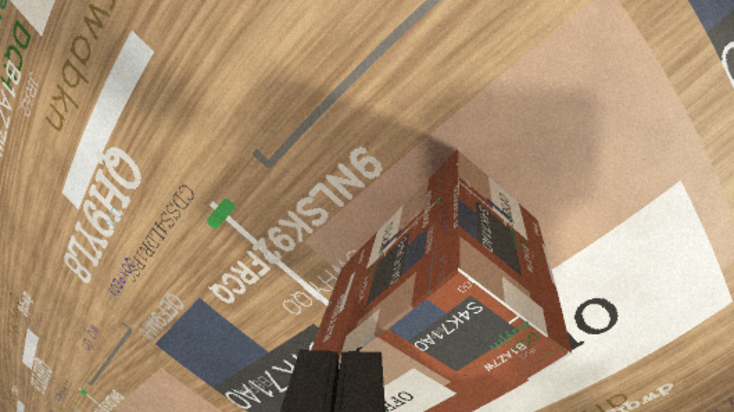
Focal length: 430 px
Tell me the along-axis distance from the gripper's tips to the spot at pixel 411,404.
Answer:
1.9 centimetres.
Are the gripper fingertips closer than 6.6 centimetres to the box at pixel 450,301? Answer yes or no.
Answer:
Yes.
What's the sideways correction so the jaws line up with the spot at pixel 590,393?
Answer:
Right by 14.1 centimetres.
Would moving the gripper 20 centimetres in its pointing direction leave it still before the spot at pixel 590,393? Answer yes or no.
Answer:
No.
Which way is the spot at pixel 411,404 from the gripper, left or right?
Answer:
Right.
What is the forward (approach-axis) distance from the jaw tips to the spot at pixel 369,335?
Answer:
1.9 centimetres.
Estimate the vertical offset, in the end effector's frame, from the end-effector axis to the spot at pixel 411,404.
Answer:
Down by 3.2 centimetres.
